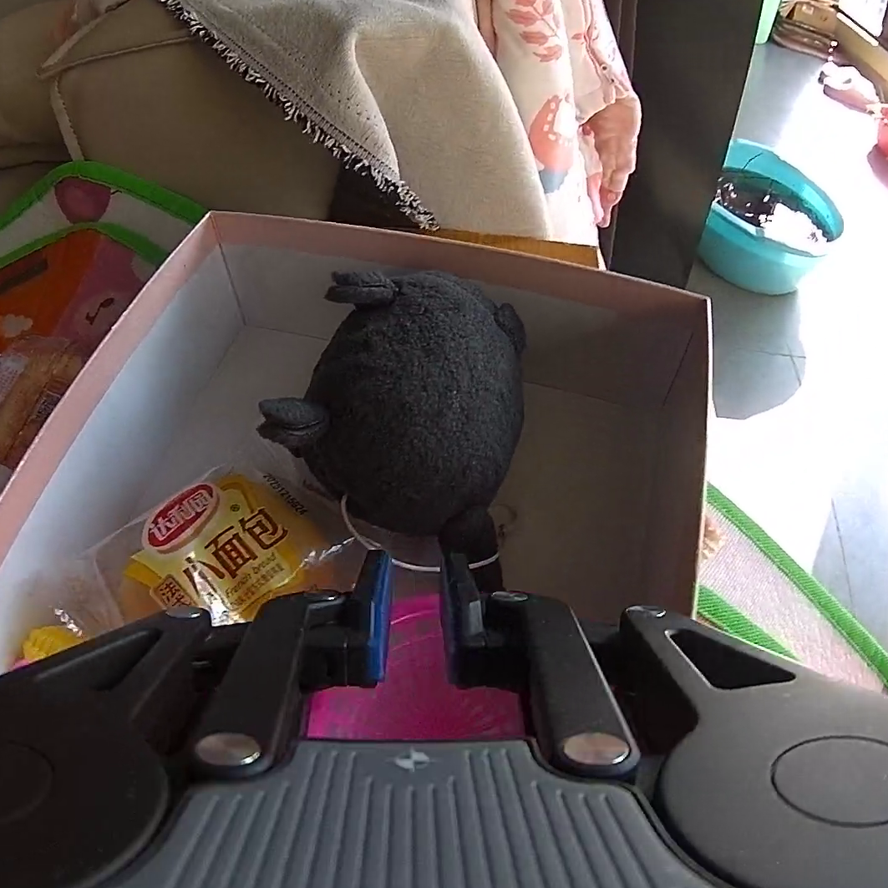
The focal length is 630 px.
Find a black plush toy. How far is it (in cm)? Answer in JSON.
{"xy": [409, 416], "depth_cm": 17.5}
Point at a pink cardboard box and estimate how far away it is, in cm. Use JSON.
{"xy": [233, 322], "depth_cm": 26.7}
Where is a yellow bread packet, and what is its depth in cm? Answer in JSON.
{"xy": [233, 540], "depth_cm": 17.6}
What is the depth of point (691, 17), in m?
0.606
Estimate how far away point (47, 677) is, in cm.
6.5
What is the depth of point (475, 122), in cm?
27.3
